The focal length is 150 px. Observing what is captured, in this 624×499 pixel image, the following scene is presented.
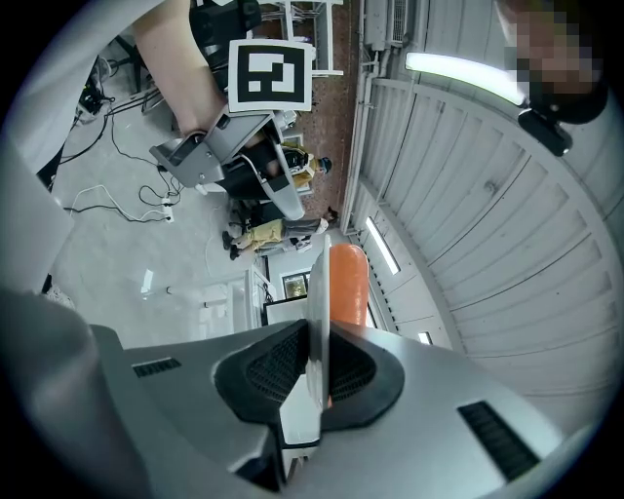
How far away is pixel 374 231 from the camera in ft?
8.503

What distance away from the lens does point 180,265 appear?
1.094 meters

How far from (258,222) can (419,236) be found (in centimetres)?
288.1

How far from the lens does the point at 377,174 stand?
2612 millimetres

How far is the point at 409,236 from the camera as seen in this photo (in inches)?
85.10

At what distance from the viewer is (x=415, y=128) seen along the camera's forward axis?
55.07 inches

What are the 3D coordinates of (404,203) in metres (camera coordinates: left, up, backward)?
(-1.491, 0.740, -2.130)

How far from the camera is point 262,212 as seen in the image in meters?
2.812

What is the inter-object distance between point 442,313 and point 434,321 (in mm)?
497

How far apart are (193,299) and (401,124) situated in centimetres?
332.9

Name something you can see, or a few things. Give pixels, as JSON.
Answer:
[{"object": "carrot", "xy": [346, 284]}]

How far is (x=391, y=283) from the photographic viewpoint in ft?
9.989

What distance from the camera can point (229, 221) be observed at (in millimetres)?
2386

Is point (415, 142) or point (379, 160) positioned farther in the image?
point (379, 160)

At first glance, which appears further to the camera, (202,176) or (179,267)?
(179,267)

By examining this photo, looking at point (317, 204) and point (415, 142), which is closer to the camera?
point (415, 142)

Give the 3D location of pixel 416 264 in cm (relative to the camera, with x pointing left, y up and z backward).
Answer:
(-153.3, -23.9, -190.6)

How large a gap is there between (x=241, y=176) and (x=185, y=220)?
1688 millimetres
